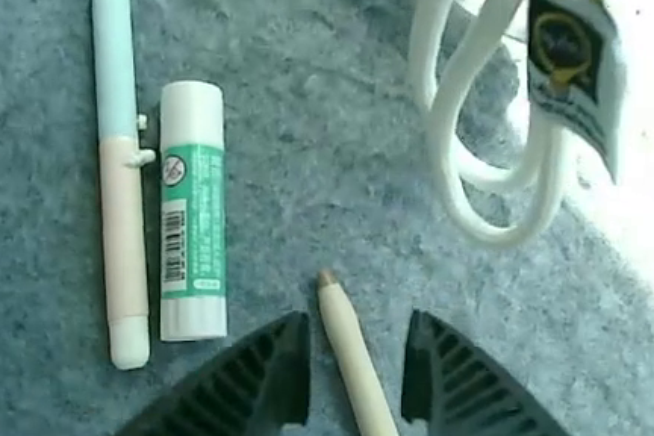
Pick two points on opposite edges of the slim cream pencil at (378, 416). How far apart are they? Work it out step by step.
True span ~ 1.1 cm
Edges: (356, 424), (390, 412)
Apparent span = sqrt((390 - 356)**2 + (424 - 412)**2) = 36 px
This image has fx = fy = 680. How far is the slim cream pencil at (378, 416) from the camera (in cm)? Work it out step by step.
Distance = focal length * true span / apparent span = 680 * 1.1 / 36 = 20.8 cm
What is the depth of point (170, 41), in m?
0.234
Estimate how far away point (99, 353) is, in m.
0.207
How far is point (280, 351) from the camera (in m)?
0.116
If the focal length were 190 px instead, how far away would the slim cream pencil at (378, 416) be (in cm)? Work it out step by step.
Distance = focal length * true span / apparent span = 190 * 1.1 / 36 = 5.8 cm
